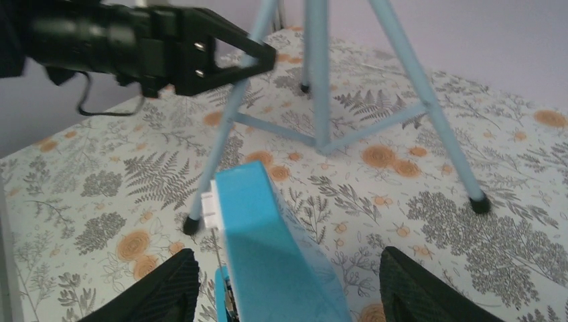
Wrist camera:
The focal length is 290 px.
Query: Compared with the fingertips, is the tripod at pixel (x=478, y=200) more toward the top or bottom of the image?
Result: Top
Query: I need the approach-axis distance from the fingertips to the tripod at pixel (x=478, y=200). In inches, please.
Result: About 8.0 inches
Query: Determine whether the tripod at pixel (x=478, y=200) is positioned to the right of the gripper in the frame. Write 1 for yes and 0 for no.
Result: 1
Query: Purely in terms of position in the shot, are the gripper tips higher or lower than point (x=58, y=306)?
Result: Higher
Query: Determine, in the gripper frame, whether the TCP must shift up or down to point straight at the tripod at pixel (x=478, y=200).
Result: Down
